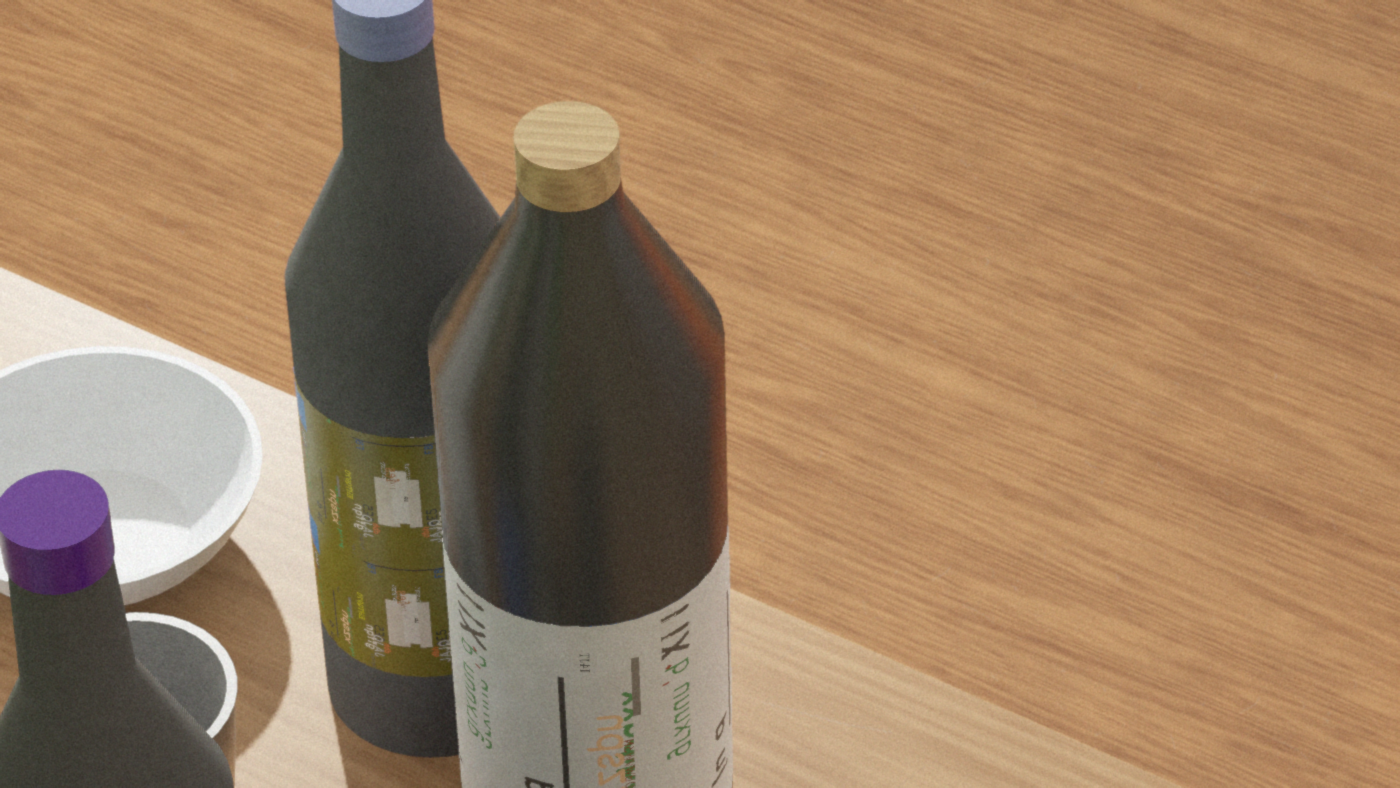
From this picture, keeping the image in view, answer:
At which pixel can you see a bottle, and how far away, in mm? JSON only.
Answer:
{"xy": [583, 485], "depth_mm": 1338}

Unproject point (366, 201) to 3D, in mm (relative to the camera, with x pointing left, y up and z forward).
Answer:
(102, 59, 1407)

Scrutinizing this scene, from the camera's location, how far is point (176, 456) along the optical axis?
164.2cm

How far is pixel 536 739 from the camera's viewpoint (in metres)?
1.42

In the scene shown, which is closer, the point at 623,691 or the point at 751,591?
the point at 623,691

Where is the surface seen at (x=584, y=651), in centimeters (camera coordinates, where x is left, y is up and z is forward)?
(3.5, -7.8, 138.6)

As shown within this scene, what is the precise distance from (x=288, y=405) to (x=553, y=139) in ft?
1.30

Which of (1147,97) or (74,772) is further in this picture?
(1147,97)

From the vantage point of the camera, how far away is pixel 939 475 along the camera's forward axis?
2829 millimetres

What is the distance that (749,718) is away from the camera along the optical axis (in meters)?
1.56

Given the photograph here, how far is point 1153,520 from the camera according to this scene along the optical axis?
110.14 inches

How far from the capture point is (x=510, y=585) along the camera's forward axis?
137.4 cm

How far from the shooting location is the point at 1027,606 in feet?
9.01

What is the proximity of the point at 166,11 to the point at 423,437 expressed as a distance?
1772 millimetres

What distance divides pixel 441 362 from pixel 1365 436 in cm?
158.1

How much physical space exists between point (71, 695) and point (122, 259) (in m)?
1.77

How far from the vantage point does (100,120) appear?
3.09 metres

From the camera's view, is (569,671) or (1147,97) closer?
(569,671)
